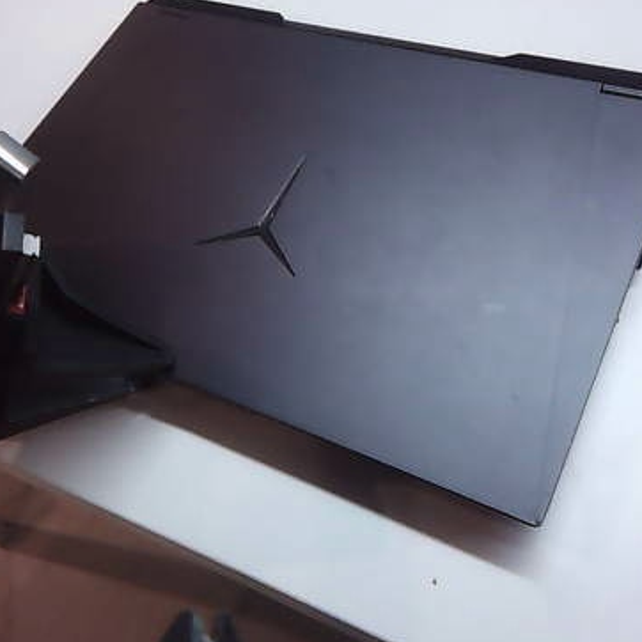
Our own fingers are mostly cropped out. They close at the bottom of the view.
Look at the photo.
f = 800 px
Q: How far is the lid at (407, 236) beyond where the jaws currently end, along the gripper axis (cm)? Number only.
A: 30.5
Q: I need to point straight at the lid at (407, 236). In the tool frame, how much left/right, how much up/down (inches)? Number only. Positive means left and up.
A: [-2.7, -4.0]
